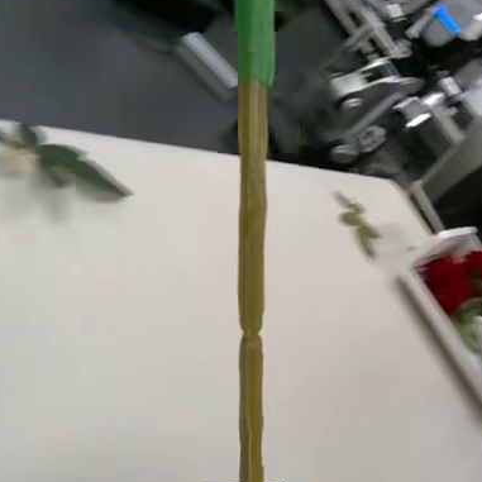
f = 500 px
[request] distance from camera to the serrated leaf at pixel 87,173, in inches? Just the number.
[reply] 19.5
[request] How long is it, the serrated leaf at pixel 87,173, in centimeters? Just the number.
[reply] 6.2
